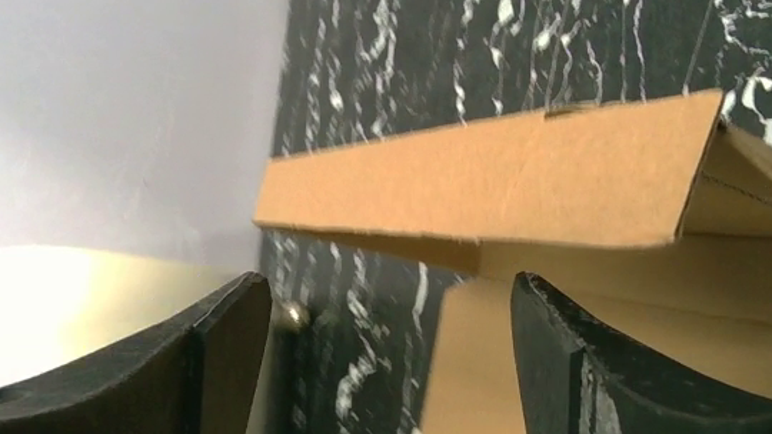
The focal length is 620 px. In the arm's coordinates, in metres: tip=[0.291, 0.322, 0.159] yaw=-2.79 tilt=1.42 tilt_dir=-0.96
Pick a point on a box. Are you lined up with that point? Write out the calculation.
Box: pixel (709, 244)
Where the gripper would land if lowered straight down: (738, 341)
Offset right in the image: about -0.002 m
Offset up in the image: about 0.037 m
Image right, in the arm's axes = (cos(yaw), sin(yaw)) = (cos(-2.79), sin(-2.79)) = (-0.939, -0.344)
Image up, in the arm's axes = (-sin(yaw), cos(yaw)) = (0.344, -0.939)
Move = offset right * image right + offset up * image up = -0.002 * (-0.939, -0.344) + 0.037 * (0.344, -0.939) = (0.015, -0.034) m
Goal = tip + move = (0.291, 0.322) + (0.015, -0.034) = (0.306, 0.288) m
Length of the move = sqrt(0.015^2 + (-0.034)^2) = 0.037 m
Lined up (within 0.02 m)? 0.037 >= 0.02, so no
